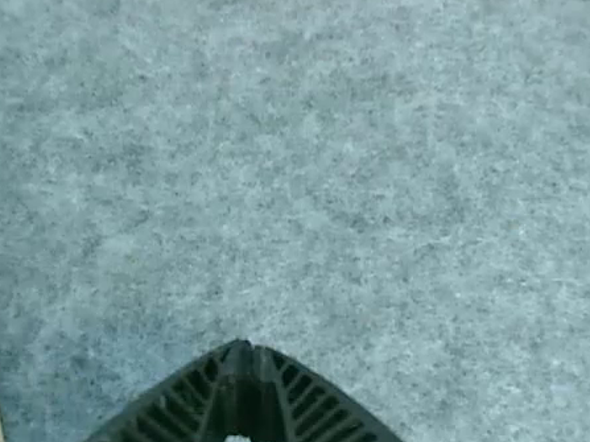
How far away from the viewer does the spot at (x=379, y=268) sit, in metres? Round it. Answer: About 0.16 m.
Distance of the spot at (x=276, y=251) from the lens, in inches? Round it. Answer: About 6 in.
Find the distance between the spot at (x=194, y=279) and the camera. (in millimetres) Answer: About 158 mm.
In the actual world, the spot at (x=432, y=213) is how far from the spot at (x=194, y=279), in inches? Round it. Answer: About 3 in.
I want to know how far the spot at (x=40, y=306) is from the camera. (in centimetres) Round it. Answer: About 15 cm.
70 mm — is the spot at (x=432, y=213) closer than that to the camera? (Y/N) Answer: N.
